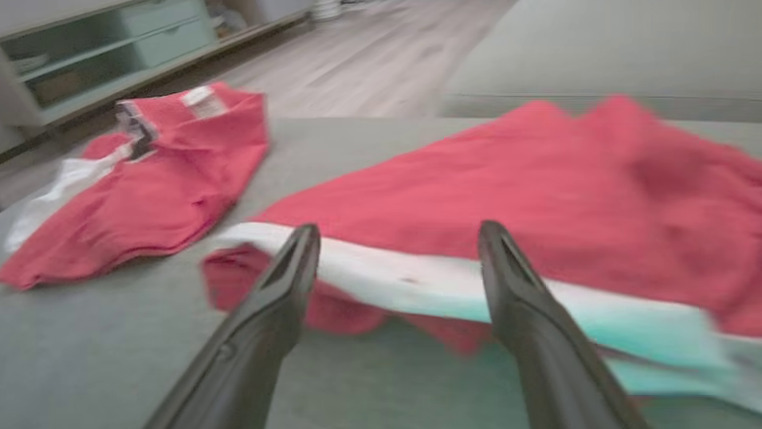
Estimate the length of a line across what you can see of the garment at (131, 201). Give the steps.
Physical size ≈ 22.9 cm
Endpoints: (58, 282), (235, 90)
Size in pixels = sqrt((235 - 58)^2 + (282 - 90)^2) = 261 px
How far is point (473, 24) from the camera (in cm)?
228.9
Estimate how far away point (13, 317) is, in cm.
25.4
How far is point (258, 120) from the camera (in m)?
0.38
